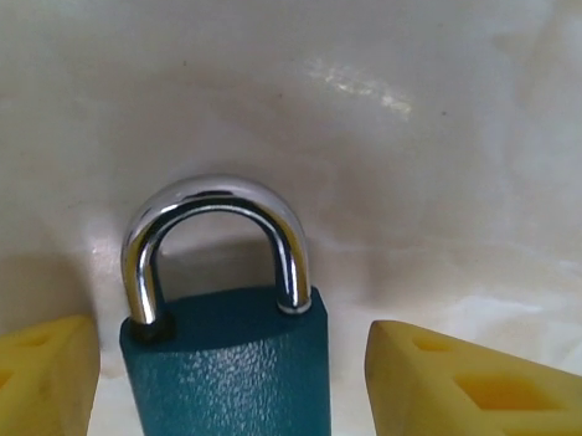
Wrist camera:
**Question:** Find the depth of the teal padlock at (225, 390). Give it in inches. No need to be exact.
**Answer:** 3 in.

